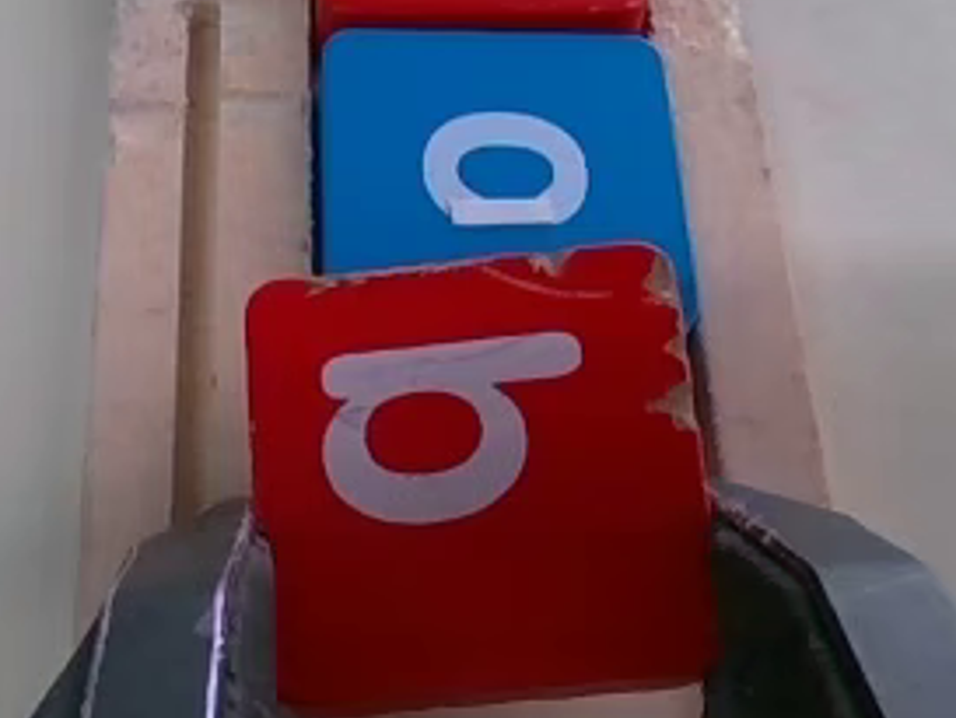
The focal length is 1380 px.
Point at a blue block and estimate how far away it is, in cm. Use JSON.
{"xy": [474, 148], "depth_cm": 11.9}
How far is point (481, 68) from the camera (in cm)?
12.3
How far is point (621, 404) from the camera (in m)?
0.094
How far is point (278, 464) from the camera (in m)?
0.096
